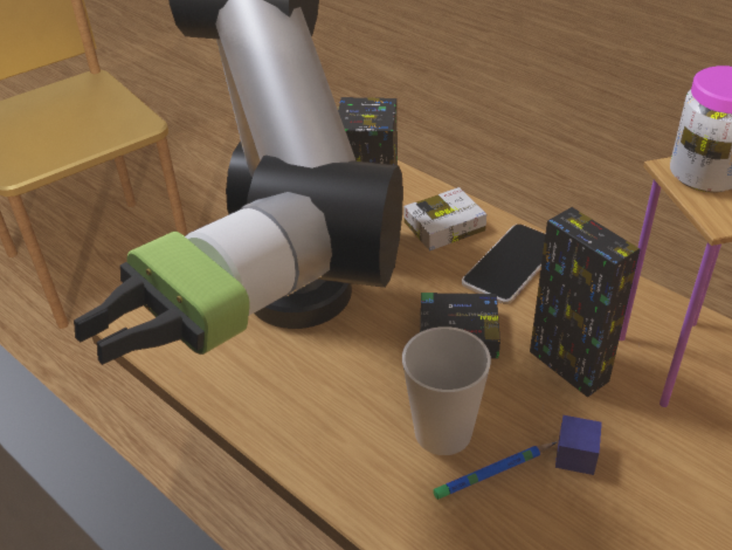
From where the picture was taken, the pen near <490, 471> is about 839 millimetres away.
Between the cup near <444, 370> and the jar near <718, 129>, the nearer to the camera turns out to be the jar.
Between the box near <444, 218> and the point at <19, 449>, the more distant from the lens is the box near <444, 218>.
In this image, the depth of the point at <724, 275> is roughly 2319 millimetres.
